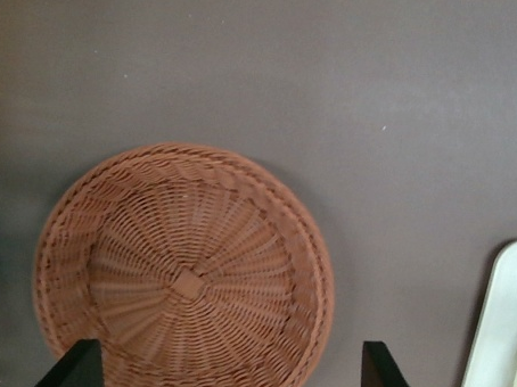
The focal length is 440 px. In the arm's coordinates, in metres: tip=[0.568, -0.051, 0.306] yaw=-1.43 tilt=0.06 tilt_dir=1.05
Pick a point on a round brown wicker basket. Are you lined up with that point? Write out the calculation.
Round brown wicker basket: at (180, 257)
Where the gripper would land: (268, 220)
Offset right in the image ≈ -0.092 m
Offset up in the image ≈ -0.041 m
Image right, in the arm's axes = (cos(yaw), sin(yaw)) = (cos(-1.43), sin(-1.43)) = (0.140, -0.990)
Image up, in the arm's axes = (-sin(yaw), cos(yaw)) = (0.990, 0.140)
Move = offset right * image right + offset up * image up = -0.092 * (0.140, -0.990) + (-0.041) * (0.990, 0.140) = (-0.053, 0.085) m
New position = tip + move = (0.568, -0.051) + (-0.053, 0.085) = (0.515, 0.034) m
Distance to move = sqrt((-0.053)^2 + 0.085^2) = 0.100 m
Lined up (within 0.02 m)? 0.100 >= 0.02, so no
